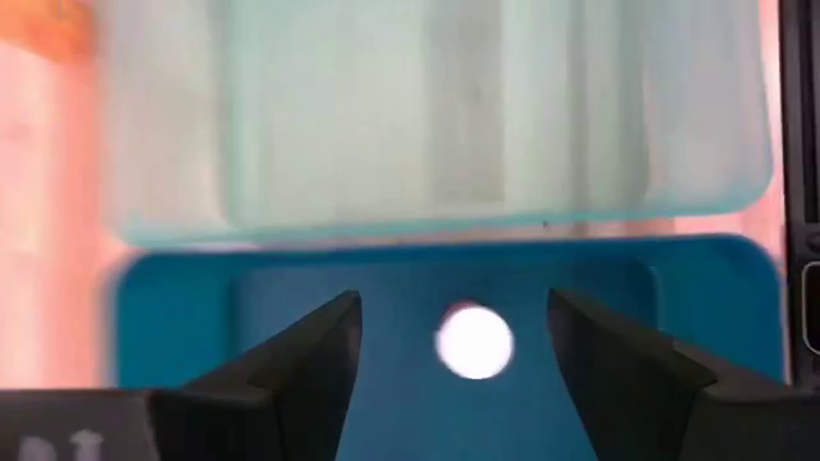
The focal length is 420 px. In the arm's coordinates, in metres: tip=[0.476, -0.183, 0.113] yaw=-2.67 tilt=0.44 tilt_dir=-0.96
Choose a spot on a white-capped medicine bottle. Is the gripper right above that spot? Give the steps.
White-capped medicine bottle: pixel (477, 342)
Spot straight below the gripper: (448, 289)
Error right in the image ≈ 0.010 m
Error up in the image ≈ -0.018 m
Image right, in the arm's axes = (cos(yaw), sin(yaw)) = (cos(-2.67), sin(-2.67)) = (-0.891, -0.454)
Image up, in the arm's axes = (-sin(yaw), cos(yaw)) = (0.454, -0.891)
Move = error right × image right + error up × image up = 0.010 × (-0.891, -0.454) + (-0.018) × (0.454, -0.891) = (-0.017, 0.011) m
New position = tip + move = (0.476, -0.183) + (-0.017, 0.011) = (0.459, -0.172) m
Distance to move = √((-0.017)² + 0.011²) = 0.02025 m
Lined up (within 0.02 m)? 0.02025 ≥ 0.02, so no
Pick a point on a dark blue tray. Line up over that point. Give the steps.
Dark blue tray: pixel (180, 319)
Spot straight below the gripper: (448, 289)
Error right in the image ≈ -0.124 m
Error up in the image ≈ -0.012 m
Image right, in the arm's axes = (cos(yaw), sin(yaw)) = (cos(-2.67), sin(-2.67)) = (-0.891, -0.454)
Image up, in the arm's axes = (-sin(yaw), cos(yaw)) = (0.454, -0.891)
Move = error right × image right + error up × image up = -0.124 × (-0.891, -0.454) + (-0.012) × (0.454, -0.891) = (0.105, 0.067) m
New position = tip + move = (0.476, -0.183) + (0.105, 0.067) = (0.581, -0.116) m
Distance to move = √(0.105² + 0.067²) = 0.125 m
Lined up already (within 0.02 m)? 0.125 ≥ 0.02, so no
